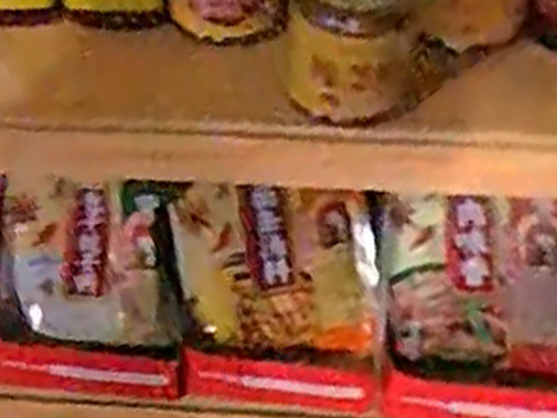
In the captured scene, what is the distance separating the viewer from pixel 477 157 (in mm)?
710

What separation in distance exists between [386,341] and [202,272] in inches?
6.24

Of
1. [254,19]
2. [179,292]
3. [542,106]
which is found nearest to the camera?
[254,19]

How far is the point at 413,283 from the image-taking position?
94.2cm

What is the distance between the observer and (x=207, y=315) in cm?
91.1

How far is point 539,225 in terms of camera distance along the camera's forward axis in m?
0.972

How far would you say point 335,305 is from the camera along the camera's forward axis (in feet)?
3.059

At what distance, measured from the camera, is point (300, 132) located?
68.5 cm

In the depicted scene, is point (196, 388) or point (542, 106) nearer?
point (542, 106)

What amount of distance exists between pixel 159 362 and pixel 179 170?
232 millimetres

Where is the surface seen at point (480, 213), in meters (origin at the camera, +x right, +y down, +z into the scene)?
(0.163, 0.005, 0.961)

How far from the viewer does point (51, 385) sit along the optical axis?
2.935 ft

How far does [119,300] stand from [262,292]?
0.118 m

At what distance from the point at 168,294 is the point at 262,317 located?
8.2cm

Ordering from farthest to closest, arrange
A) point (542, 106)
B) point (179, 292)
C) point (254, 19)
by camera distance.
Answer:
1. point (179, 292)
2. point (542, 106)
3. point (254, 19)

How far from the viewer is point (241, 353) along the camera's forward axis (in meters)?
0.917

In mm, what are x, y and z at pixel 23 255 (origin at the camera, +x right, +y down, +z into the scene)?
(-212, 38, 913)

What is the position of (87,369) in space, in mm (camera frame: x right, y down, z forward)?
(-153, 130, 886)

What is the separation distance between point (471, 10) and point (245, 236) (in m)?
0.269

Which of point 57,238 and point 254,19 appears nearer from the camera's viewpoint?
point 254,19

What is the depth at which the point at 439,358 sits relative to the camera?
92.4 centimetres

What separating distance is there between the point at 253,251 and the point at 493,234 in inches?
7.93
